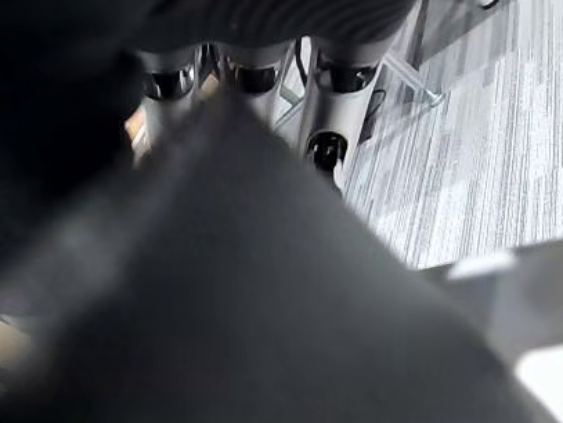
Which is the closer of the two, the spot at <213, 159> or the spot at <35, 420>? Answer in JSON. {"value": "spot at <35, 420>"}
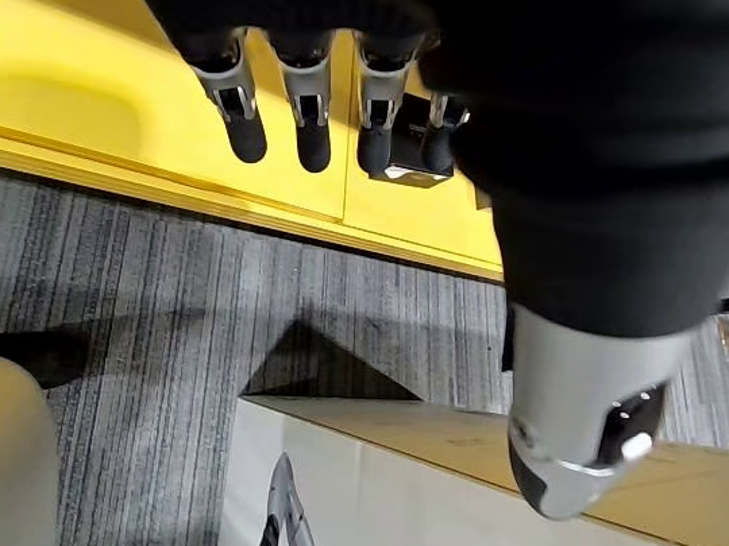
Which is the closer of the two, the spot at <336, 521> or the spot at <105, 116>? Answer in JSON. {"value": "spot at <336, 521>"}
